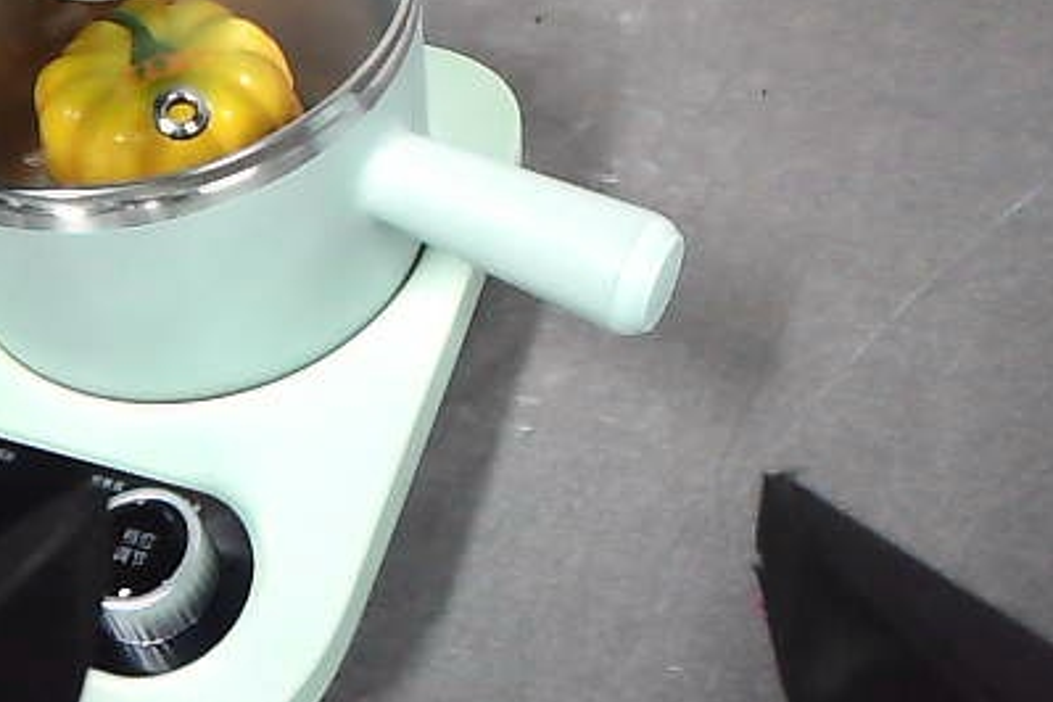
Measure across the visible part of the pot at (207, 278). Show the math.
True span ≈ 14.5 cm
Edges: (6, 347), (421, 56)
Span in pixels = √((421 − 6)² + (347 − 56)²) = 507 px
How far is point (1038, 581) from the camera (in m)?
0.351
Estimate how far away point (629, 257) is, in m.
0.283
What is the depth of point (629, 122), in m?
0.481
